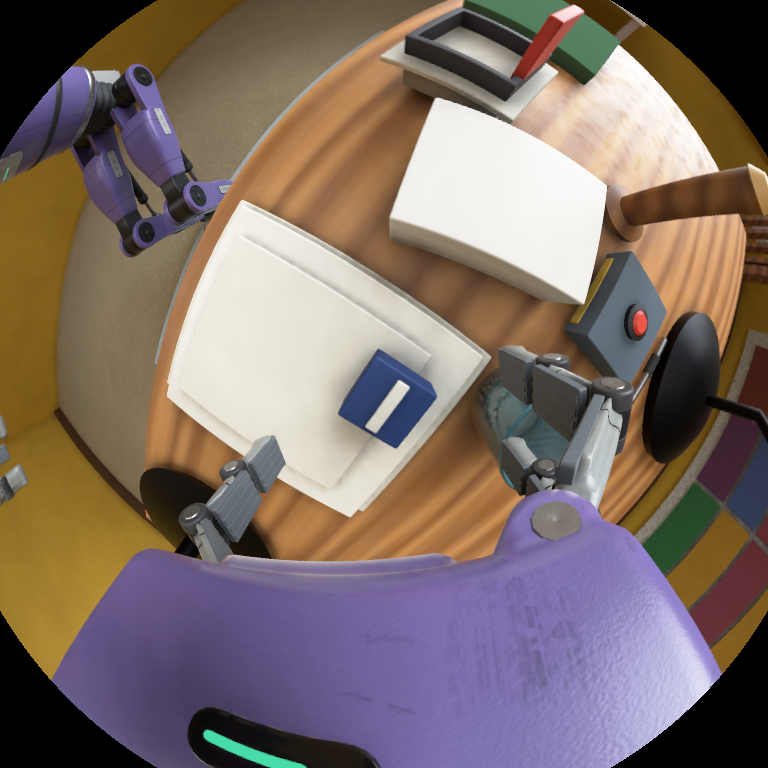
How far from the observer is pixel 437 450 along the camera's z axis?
275 millimetres

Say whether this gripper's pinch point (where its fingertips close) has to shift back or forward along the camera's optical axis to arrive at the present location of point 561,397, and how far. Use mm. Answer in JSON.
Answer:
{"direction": "back", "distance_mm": 69}

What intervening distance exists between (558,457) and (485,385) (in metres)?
0.097

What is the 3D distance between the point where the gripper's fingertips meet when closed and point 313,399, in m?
0.106

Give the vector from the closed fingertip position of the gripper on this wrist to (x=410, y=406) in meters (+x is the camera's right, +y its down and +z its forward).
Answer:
(0.018, -0.011, 0.049)

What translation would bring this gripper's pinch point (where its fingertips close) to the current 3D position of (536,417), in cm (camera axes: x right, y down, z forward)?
(16.2, 0.8, 11.1)

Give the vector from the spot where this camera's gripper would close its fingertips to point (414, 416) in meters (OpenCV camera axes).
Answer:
(0.021, -0.004, 0.052)

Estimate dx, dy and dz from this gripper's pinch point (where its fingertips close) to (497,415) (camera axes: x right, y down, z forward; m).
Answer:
(0.084, -0.004, 0.046)

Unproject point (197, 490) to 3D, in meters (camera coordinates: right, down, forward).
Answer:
(-0.259, 0.148, 0.291)

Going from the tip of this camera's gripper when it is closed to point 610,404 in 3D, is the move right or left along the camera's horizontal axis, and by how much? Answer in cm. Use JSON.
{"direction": "right", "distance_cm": 5.9}

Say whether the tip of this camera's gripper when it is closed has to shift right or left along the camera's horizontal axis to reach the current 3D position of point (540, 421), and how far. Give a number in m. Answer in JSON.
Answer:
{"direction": "right", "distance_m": 0.163}

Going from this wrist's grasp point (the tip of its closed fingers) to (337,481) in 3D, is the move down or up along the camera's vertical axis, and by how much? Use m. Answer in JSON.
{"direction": "down", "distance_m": 0.071}

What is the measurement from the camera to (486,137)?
126 millimetres

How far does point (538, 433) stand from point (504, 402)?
0.093 meters

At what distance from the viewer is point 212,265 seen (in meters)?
0.198

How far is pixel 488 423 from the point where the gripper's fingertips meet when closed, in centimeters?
10.1

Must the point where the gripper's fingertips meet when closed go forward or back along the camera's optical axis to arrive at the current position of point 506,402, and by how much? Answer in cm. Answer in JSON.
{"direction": "forward", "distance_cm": 4.3}

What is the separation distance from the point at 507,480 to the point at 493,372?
0.103 meters

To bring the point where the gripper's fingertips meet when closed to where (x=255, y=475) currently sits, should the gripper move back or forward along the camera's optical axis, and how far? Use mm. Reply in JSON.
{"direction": "back", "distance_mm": 24}

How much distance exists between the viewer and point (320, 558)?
13.48 inches
